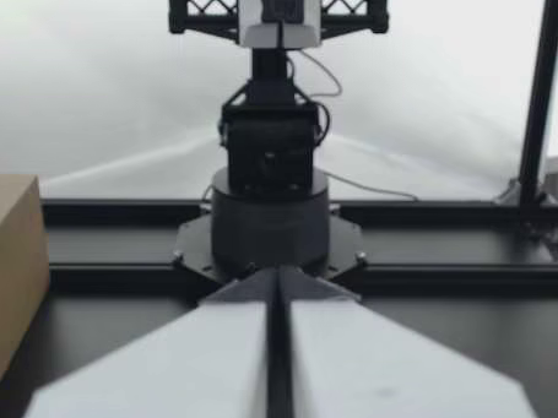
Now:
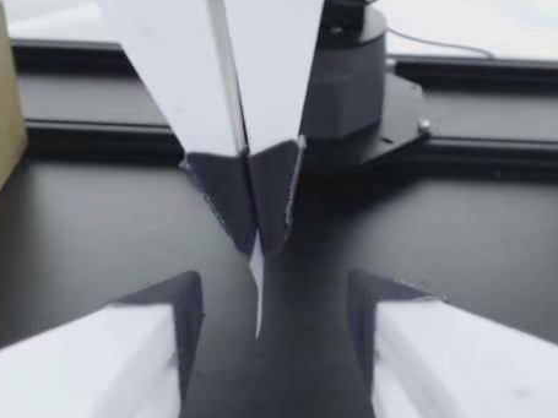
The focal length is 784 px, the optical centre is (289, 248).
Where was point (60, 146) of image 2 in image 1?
[76, 283]
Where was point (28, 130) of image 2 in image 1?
[52, 272]
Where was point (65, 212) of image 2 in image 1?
[85, 334]
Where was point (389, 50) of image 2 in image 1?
[332, 197]
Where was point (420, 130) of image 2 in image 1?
[358, 259]
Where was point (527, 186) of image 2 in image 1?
[444, 300]
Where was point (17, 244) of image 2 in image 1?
[50, 360]
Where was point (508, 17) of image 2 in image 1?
[430, 167]
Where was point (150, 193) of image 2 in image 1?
[150, 317]
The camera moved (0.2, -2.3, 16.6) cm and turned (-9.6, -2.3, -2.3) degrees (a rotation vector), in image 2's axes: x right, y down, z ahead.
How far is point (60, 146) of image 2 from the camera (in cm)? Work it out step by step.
Same point in image 1: (76, 283)
Lens distortion: small
Corrected for the turn = (76, 283) rotated by (9.6, 2.3, 2.3) degrees = (109, 143)
Parallax in x = 109 − 60 = 49 px
Pixels from centre = 109 − 289 = -180 px
Depth = (focal length × move right − pixels from centre × move ahead) ÷ parallax = (784 × 0.2 − (-180) × 16.6) ÷ 49 = (156.8 − (-2988)) ÷ 49 = 3144.8 ÷ 49 = 64.2 cm
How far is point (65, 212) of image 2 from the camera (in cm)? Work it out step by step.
Same point in image 1: (85, 334)
Lens distortion: small
Corrected for the turn = (85, 334) rotated by (9.6, 2.3, 2.3) degrees = (118, 195)
Parallax in x = 118 − 65 = 53 px
Pixels from centre = 118 − 289 = -171 px
Depth = (focal length × move right − pixels from centre × move ahead) ÷ parallax = (784 × 0.2 − (-171) × 16.6) ÷ 53 = (156.8 − (-2838.6)) ÷ 53 = 2995.4 ÷ 53 = 56.5 cm
